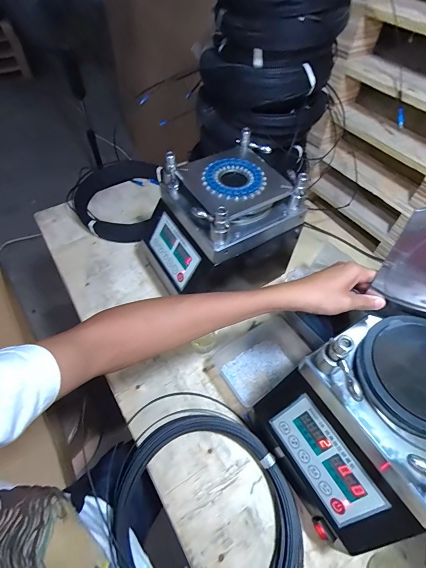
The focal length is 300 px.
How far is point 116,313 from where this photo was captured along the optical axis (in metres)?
0.368

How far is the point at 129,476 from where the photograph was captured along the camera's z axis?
506 mm

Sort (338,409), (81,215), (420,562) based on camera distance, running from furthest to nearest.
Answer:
(81,215) → (420,562) → (338,409)

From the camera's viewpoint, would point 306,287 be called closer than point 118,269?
Yes

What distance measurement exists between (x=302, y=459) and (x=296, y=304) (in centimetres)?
23.0

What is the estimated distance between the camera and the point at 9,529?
227 mm

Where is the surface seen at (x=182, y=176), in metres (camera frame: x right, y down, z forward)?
(-0.060, -0.211, 0.586)

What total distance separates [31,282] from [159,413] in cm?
154.7

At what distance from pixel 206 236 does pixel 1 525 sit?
0.429 metres

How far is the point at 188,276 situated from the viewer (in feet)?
1.926

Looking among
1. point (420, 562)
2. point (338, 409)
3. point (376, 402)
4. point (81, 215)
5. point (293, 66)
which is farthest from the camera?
point (81, 215)

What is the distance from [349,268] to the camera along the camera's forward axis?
39.6cm

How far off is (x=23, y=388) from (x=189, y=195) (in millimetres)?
438

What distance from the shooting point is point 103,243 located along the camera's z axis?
0.816 m

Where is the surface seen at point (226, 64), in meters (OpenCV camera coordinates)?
(0.031, -0.516, 0.699)

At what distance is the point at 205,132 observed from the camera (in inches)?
35.78

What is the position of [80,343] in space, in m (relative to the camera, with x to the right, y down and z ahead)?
(-0.147, 0.066, 0.329)

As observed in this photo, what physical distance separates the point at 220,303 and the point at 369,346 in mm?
200

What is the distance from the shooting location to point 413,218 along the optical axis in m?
0.350

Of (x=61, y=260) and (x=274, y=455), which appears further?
(x=61, y=260)

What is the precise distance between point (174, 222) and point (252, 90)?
1.288 ft

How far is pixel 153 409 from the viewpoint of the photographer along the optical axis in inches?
22.58

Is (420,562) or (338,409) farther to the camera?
(420,562)
